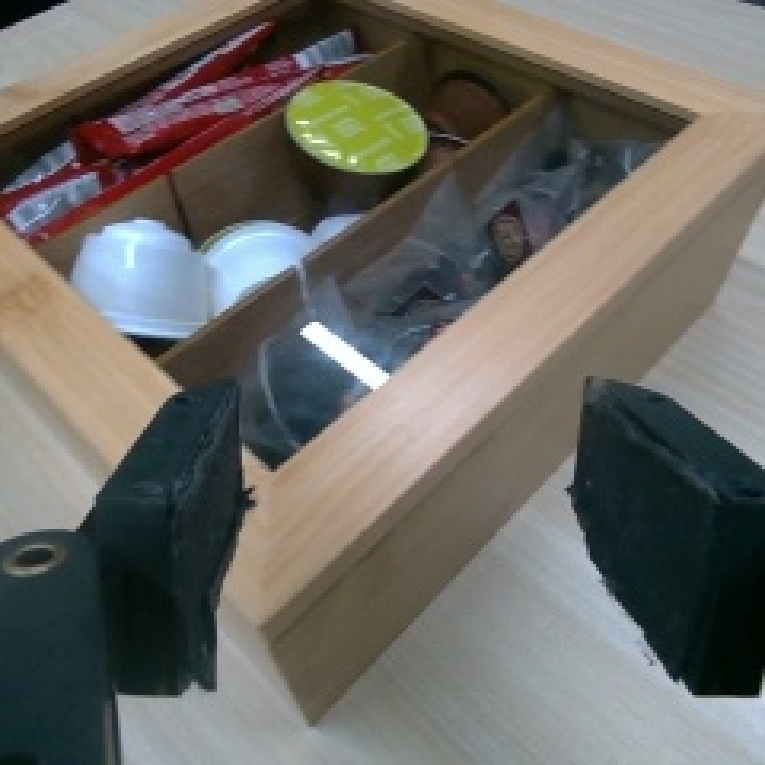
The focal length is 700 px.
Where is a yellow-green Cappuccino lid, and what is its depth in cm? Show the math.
Position in the image: (352, 122)
Opposite edges: (289, 110), (425, 144)
Size in pixels = √((425 − 289)² + (144 − 110)²) = 140 px
Real size ≈ 5.2 cm
Depth = focal length × real size ÷ size in pixels = 700 × 5.2 ÷ 140 = 26.0 cm
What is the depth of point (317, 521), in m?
0.142
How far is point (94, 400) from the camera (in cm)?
16.5
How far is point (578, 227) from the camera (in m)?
0.192
